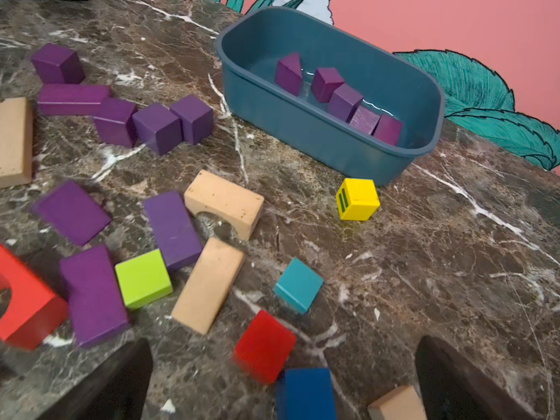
<question>Taking x to grow rightward, would the offset dx = x_centre - x_object for the lime-green cube at pixel [142, 274] be negative or positive?</question>
<answer>positive</answer>
<question>Suppose the picture is mirrored left-to-right. Is the blue cube at pixel [297, 286] then to the right or left of the lime-green cube at pixel [142, 274]?</question>
<answer>left</answer>
